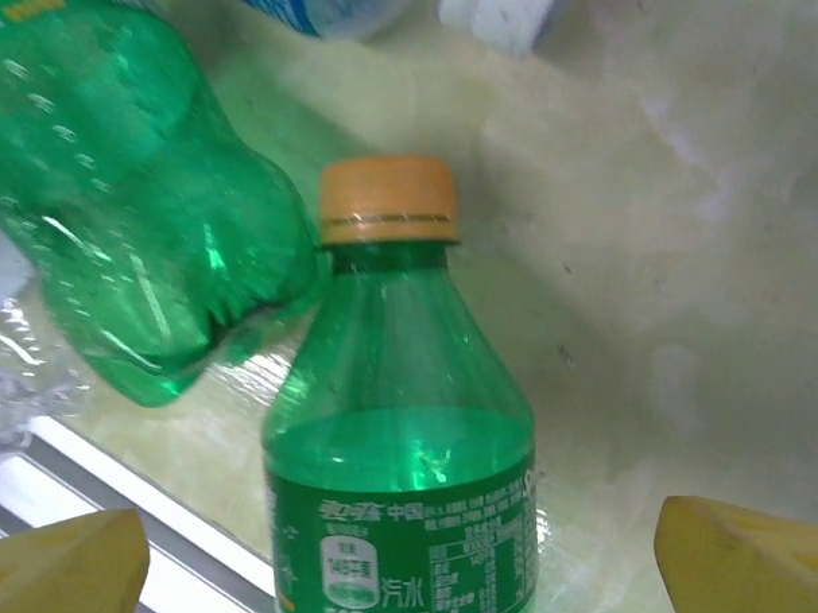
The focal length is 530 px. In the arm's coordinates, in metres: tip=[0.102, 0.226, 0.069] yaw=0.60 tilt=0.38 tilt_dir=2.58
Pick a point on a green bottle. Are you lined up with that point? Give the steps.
Green bottle: pixel (400, 512)
Going straight down, the gripper lands at: (401, 526)
Offset right in the picture: about 0.000 m
Offset up in the picture: about 0.002 m
Picture right, in the arm's axes = (cos(yaw), sin(yaw)) = (cos(0.60), sin(0.60)) = (0.825, 0.565)
Picture up, in the arm's axes = (-sin(yaw), cos(yaw)) = (-0.565, 0.825)
Move = offset right * picture right + offset up * picture up = 0.000 * (0.825, 0.565) + 0.002 * (-0.565, 0.825) = (-0.001, 0.002) m
Target = tip + move = (0.102, 0.226) + (-0.001, 0.002) = (0.101, 0.228) m
Length of the move = sqrt((-0.001)^2 + 0.002^2) = 0.002 m
Lined up (within 0.02 m)? 0.002 < 0.02, so yes
